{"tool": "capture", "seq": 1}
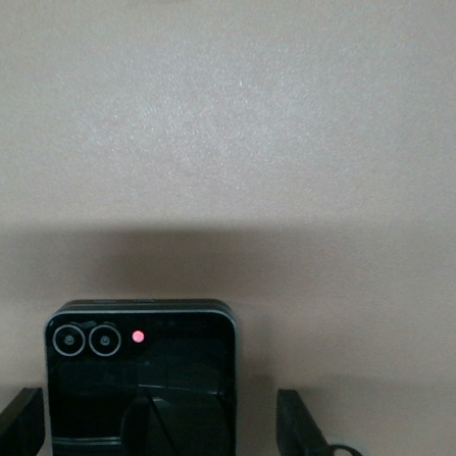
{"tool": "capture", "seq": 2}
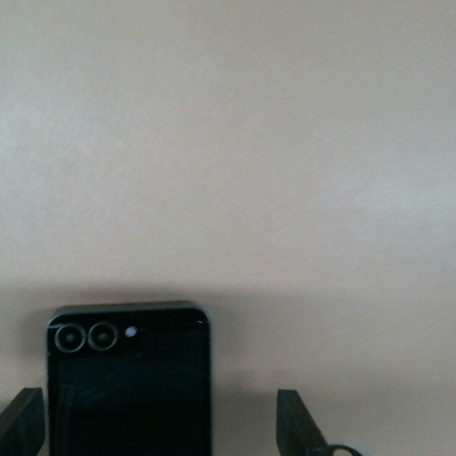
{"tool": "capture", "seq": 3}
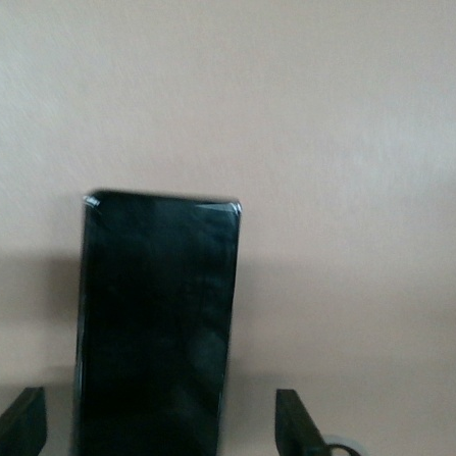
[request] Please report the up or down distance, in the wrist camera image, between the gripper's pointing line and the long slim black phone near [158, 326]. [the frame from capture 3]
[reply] Nudge it 3.5 centimeters up.
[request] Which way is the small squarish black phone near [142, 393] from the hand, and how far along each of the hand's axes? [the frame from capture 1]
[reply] That's 0.5 centimeters to the left, 1.4 centimeters up and 2.6 centimeters back.
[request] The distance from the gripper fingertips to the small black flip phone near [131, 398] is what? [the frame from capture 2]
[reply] 1.9 centimeters.
